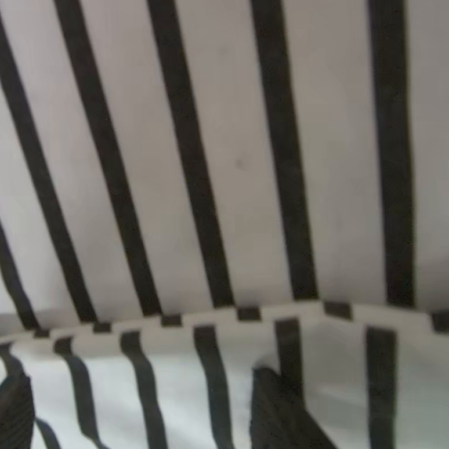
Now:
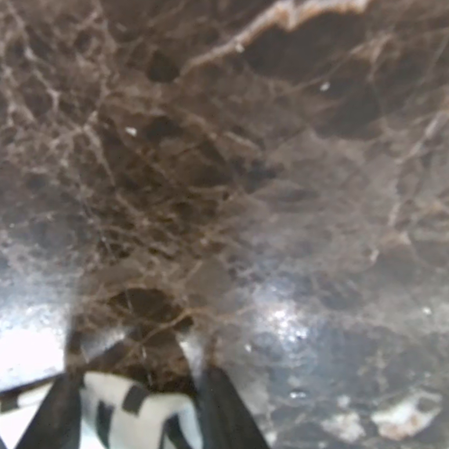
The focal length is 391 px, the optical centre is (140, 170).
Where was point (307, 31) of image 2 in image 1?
out of view
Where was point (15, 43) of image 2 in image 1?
out of view
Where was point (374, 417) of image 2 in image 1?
out of view
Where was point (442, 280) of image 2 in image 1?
out of view
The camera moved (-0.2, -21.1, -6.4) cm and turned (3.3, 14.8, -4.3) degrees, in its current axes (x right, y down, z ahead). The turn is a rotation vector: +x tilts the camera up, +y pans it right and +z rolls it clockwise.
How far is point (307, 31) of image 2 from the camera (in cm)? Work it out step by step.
Match in image 1: out of view, so can't triangulate
Depth by eye ≈ 7.4 cm
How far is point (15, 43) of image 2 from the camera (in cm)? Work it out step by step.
Match in image 1: out of view, so can't triangulate
Depth by eye ≈ 7.6 cm
